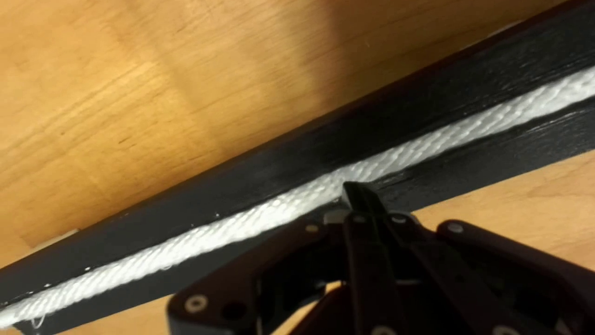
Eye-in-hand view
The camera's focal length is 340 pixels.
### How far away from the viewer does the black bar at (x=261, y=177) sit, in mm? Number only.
187

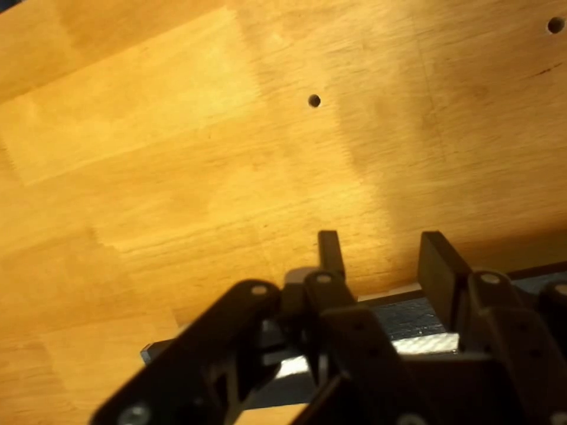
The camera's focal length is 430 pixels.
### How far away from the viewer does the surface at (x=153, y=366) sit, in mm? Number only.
92

